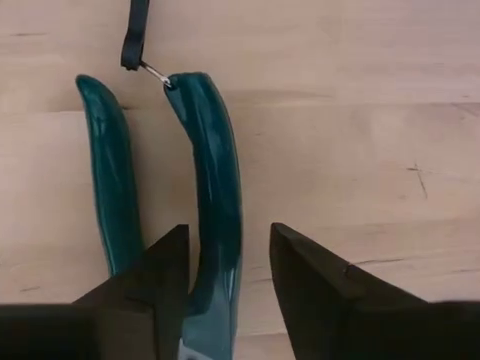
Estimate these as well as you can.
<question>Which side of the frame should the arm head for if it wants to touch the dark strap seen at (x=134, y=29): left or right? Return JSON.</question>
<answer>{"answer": "left"}</answer>
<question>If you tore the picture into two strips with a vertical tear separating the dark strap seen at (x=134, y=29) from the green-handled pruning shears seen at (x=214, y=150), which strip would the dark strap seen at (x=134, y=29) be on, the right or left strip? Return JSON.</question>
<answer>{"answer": "left"}</answer>
